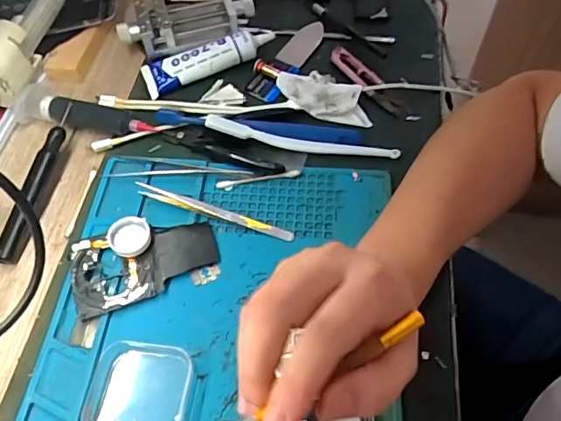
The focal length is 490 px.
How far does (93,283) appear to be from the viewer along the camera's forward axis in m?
0.366

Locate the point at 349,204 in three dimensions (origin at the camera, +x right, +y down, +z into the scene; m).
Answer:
(0.057, -0.005, 0.405)

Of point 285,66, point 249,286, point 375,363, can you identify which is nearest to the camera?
point 375,363

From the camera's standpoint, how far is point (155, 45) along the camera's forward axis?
1.612ft

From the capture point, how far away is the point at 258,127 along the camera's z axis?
43.3 centimetres

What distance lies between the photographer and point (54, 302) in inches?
14.32

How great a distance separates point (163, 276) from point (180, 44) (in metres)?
0.249

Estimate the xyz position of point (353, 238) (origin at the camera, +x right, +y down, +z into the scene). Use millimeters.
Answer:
(58, 22, 389)

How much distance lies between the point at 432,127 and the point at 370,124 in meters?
0.057

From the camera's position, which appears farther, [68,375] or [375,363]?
[68,375]

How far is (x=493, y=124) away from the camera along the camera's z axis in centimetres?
37.7

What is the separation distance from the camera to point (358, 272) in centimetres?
23.2

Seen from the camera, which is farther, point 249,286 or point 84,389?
point 249,286

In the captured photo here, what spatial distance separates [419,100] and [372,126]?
0.056m

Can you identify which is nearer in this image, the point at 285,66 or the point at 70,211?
the point at 70,211

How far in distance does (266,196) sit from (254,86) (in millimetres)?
131

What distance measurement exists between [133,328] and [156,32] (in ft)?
0.978

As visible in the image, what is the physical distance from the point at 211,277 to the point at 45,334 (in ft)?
0.410

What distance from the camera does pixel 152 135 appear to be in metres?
0.447

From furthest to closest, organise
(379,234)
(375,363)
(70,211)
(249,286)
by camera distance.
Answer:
(70,211)
(249,286)
(379,234)
(375,363)

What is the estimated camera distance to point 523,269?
2.539 ft

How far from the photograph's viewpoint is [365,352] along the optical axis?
0.229 metres

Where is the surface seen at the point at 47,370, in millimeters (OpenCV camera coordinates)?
(-161, 111, 338)
